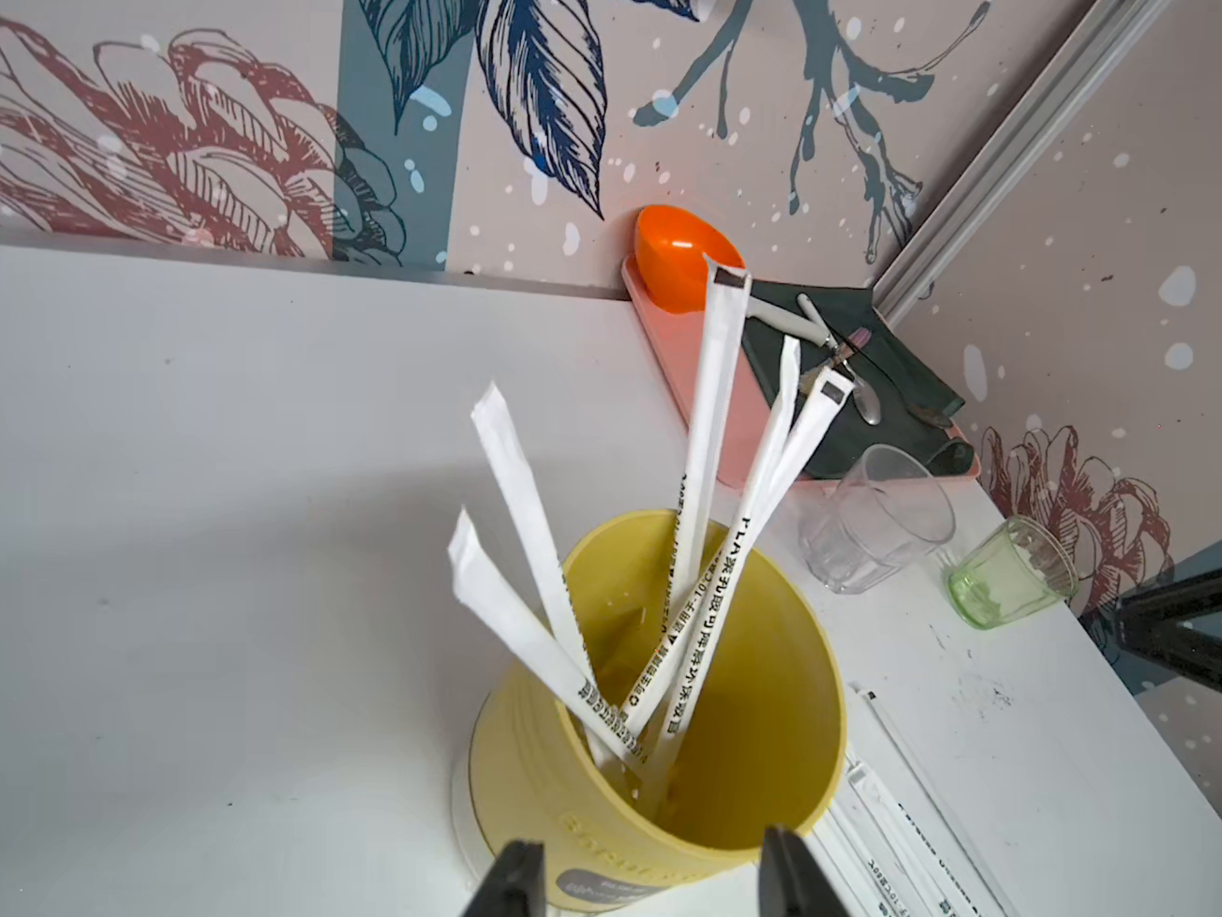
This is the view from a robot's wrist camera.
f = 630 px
Order the dark green cloth located at <887, 364> and the orange bowl located at <676, 235> by distance to the camera: which is closest?
the orange bowl
How long is the cup located at <882, 520> physically (centimeters)?
11.4 cm
